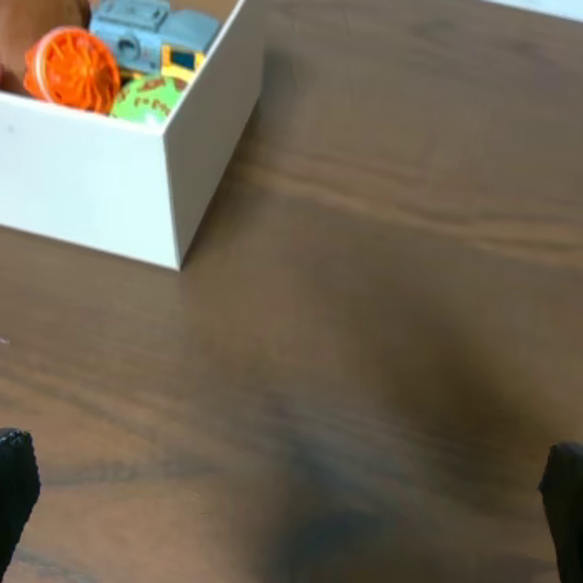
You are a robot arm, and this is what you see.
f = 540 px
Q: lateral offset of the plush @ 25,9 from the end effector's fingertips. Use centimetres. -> 15.4 cm to the left, more or less.
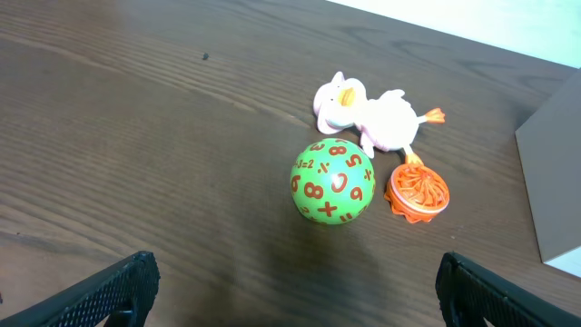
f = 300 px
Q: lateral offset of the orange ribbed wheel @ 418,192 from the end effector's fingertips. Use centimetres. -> 10.7 cm to the right, more or less.
